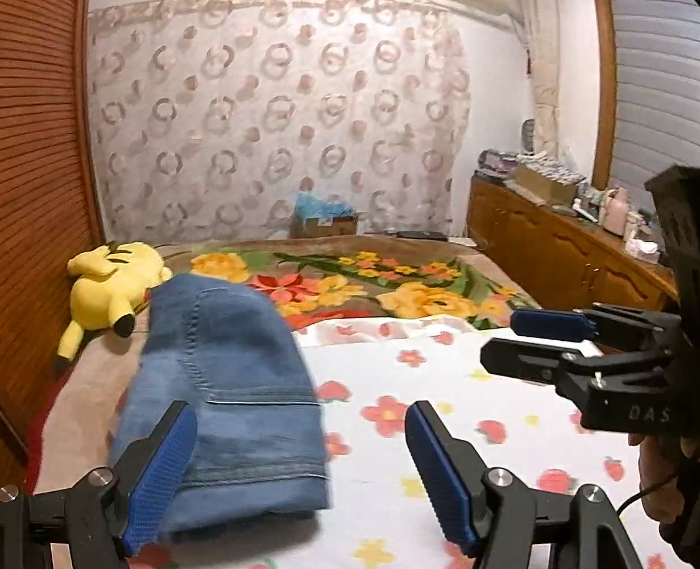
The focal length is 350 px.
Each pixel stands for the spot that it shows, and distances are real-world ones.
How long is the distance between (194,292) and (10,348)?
21.29 inches

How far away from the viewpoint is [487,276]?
1237mm

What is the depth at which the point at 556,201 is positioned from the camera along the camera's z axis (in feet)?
5.059

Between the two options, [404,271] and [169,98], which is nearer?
[404,271]

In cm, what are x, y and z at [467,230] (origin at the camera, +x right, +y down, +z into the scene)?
(77.5, -35.9, 221.4)

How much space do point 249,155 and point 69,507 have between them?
6.177 feet

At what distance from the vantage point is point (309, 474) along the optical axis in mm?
205

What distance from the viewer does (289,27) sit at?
146.8 cm

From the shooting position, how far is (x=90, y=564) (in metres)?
0.036

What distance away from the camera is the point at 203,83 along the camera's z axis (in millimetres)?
1488

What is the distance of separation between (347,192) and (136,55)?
4.641 feet

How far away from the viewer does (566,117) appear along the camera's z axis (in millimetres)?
1638

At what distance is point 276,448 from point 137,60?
1988 mm

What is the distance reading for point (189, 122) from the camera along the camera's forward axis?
155.6 cm

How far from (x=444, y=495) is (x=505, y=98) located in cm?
241.0

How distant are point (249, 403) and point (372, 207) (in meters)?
1.845

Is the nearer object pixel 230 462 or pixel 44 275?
pixel 230 462

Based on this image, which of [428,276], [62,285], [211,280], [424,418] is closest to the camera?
[424,418]

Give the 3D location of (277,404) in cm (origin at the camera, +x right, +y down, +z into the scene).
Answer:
(-5.4, 9.1, 25.2)

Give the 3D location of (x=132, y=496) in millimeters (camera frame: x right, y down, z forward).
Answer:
(-48, 47, 58)

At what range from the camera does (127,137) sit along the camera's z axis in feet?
4.892

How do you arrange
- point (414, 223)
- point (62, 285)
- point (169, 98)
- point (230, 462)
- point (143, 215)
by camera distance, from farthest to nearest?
point (414, 223)
point (143, 215)
point (169, 98)
point (62, 285)
point (230, 462)

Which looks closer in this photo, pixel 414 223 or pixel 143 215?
pixel 143 215
